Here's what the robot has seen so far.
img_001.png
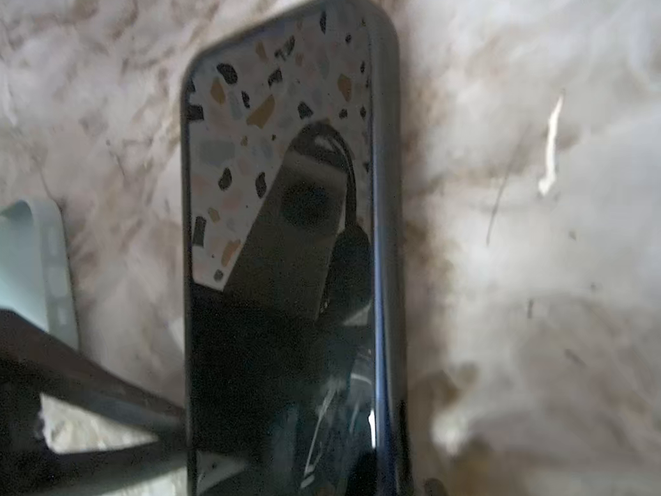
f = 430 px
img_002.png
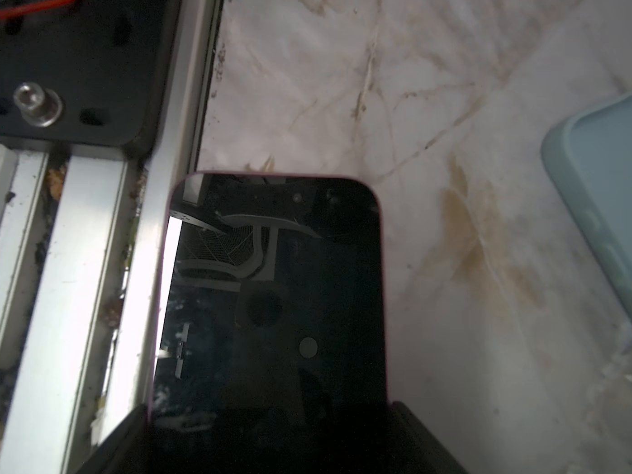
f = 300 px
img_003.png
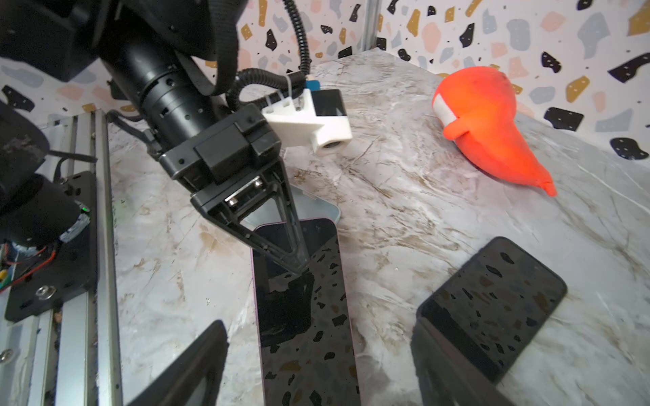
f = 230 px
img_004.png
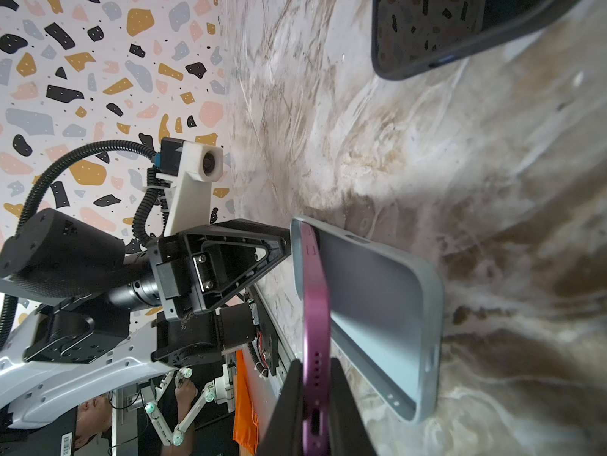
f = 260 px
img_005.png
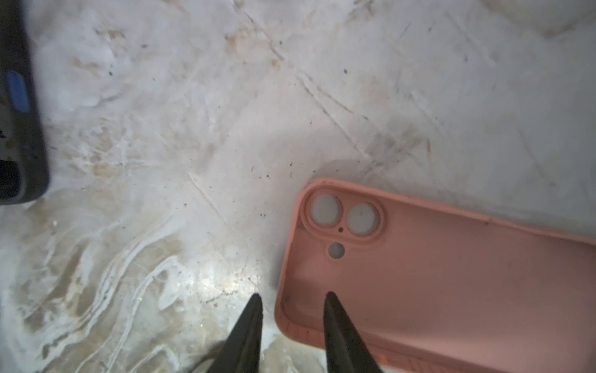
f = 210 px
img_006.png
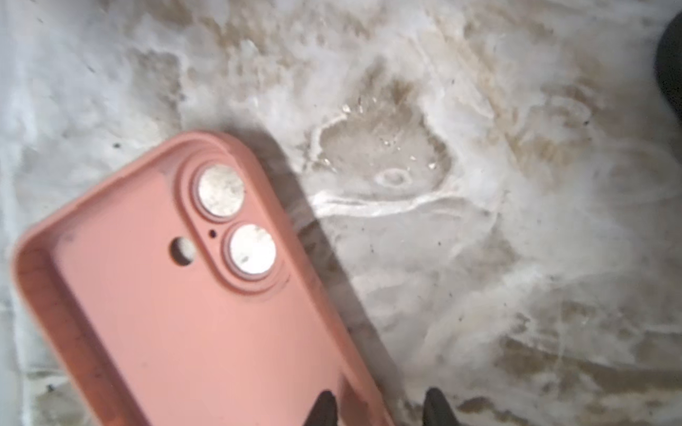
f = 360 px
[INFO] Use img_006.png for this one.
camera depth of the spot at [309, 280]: 9.8 centimetres
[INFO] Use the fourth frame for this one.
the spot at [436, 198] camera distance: 9.9 centimetres
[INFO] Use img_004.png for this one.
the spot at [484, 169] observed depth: 8.1 centimetres
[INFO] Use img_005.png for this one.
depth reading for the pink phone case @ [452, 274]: 9.8 centimetres
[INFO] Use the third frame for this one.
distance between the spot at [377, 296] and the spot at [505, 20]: 57.4 centimetres
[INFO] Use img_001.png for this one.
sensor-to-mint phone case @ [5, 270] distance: 23.3 centimetres
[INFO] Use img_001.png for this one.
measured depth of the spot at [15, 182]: 22.5 centimetres
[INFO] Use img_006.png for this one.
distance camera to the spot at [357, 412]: 10.3 centimetres
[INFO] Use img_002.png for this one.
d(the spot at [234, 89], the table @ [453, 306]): 11.0 centimetres
